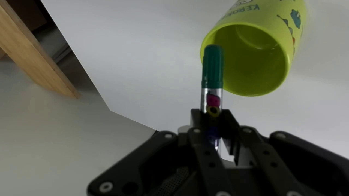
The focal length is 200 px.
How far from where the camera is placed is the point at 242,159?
0.116 meters

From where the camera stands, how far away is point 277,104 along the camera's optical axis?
330 millimetres

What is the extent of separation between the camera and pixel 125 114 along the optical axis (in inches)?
29.09

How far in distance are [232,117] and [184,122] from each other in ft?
1.297

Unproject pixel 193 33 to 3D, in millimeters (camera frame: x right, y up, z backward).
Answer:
(28, 106, -320)

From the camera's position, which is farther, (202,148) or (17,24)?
(17,24)

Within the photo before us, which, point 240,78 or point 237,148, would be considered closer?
point 237,148

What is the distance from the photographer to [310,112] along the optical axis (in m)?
0.307

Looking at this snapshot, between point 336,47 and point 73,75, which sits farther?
point 73,75

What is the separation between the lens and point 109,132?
3.565ft

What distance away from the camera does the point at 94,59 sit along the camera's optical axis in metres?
0.570

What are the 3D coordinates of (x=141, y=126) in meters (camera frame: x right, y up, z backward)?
(-0.189, -0.150, -1.104)

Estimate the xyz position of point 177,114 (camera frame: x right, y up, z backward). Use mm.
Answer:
(5, -43, -535)

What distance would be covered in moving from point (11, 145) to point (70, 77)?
0.556 m

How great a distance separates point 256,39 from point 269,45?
0.019 m

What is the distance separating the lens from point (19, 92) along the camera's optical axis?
1401 millimetres

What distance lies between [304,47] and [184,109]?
29.8cm

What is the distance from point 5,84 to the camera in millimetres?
1484

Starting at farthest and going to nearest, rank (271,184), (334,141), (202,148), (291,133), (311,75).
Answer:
(291,133) → (334,141) → (311,75) → (202,148) → (271,184)

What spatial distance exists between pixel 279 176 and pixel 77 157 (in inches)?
43.44

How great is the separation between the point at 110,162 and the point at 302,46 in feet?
3.115

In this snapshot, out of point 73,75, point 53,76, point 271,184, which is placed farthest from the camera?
point 73,75

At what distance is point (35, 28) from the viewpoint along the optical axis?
1.704 metres
